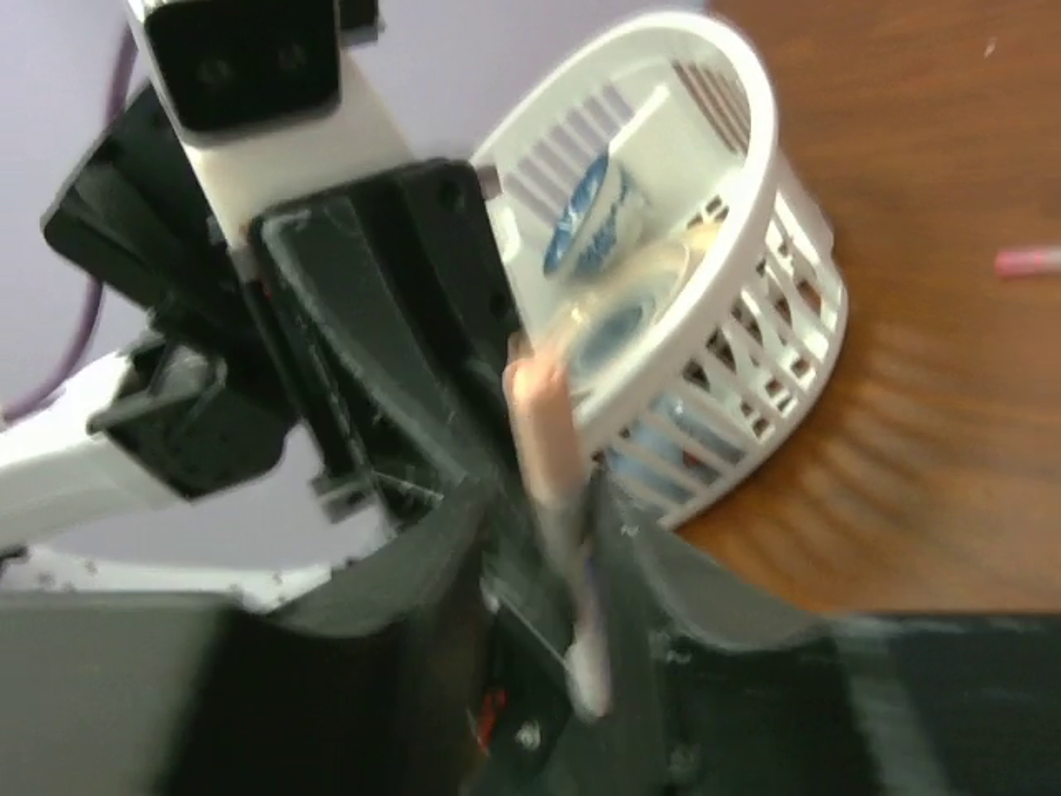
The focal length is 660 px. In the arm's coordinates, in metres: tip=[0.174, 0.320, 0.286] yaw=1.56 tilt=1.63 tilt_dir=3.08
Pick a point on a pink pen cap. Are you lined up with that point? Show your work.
Pink pen cap: pixel (1012, 261)
Going straight down, the gripper lands at: (990, 746)
Error right in the image ≈ 0.122 m
Error up in the image ≈ 0.221 m
Image right, in the arm's axes = (cos(yaw), sin(yaw)) = (cos(1.56), sin(1.56)) = (0.011, 1.000)
Image up, in the arm's axes = (-sin(yaw), cos(yaw)) = (-1.000, 0.011)
Move = error right × image right + error up × image up = 0.122 × (0.011, 1.000) + 0.221 × (-1.000, 0.011) = (-0.220, 0.124) m
Target = tip + move = (0.174, 0.320) + (-0.220, 0.124) = (-0.046, 0.444) m
Length of the move = √((-0.220)² + 0.124²) = 0.253 m
Lined up (within 0.02 m)? 0.253 ≥ 0.02, so no
